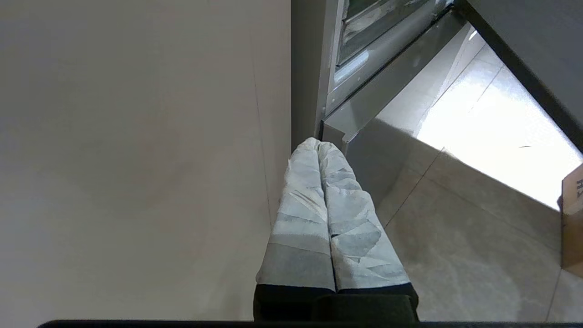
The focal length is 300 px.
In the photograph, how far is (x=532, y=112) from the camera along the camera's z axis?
1.364 metres
